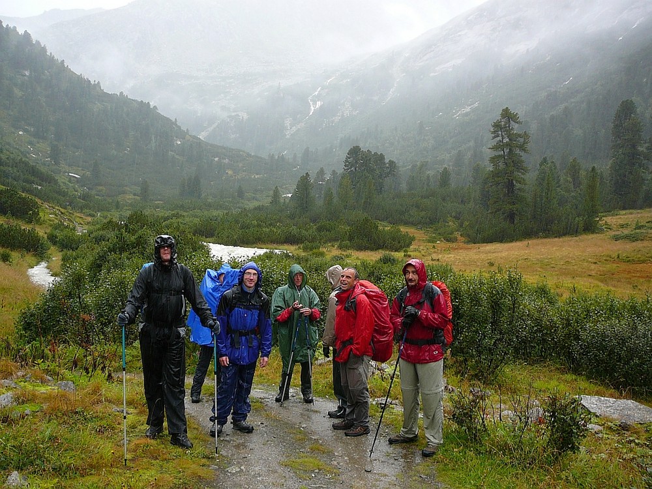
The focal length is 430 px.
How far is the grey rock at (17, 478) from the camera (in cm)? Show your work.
Opposite edges: (5, 482), (27, 482)
Physical span ≈ 17.9 cm
Apparent span = 27 - 5 = 22 px
Depth = focal length · physical span / apparent span = 430 · 17.9 / 22 = 349.9 cm
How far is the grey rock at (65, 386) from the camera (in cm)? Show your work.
Opposite edges: (56, 384), (75, 387)
Physical span ≈ 26.3 cm
Apparent span = √((75 - 56)² + (387 - 384)²) = 19 px
Depth = focal length · physical span / apparent span = 430 · 26.3 / 19 = 595.2 cm
